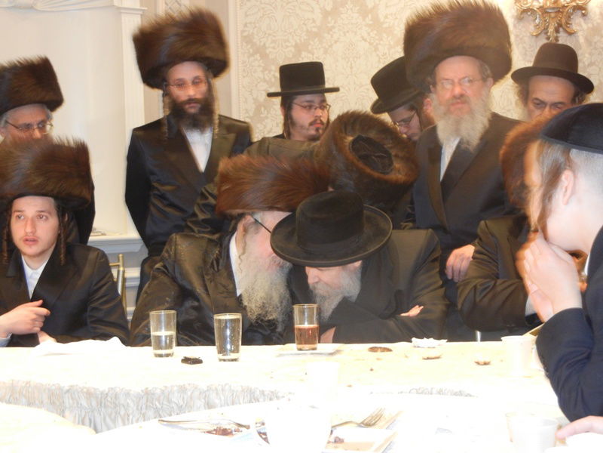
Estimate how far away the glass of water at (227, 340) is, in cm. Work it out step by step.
Endpoints: (227, 313), (227, 361)
Physical size ~ 12.7 cm
Size in the image = 361 - 313 = 48 px
Focal length ~ 1180 px
Distance from the camera = focal length * physical size / size in the image = 1180 * 12.7 / 48 = 312.2 cm
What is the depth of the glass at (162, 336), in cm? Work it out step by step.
Endpoints: (162, 310), (162, 357)
Physical size ~ 12.8 cm
Size in the image = 357 - 310 = 47 px
Distance from the camera = focal length * physical size / size in the image = 1180 * 12.8 / 47 = 321.4 cm
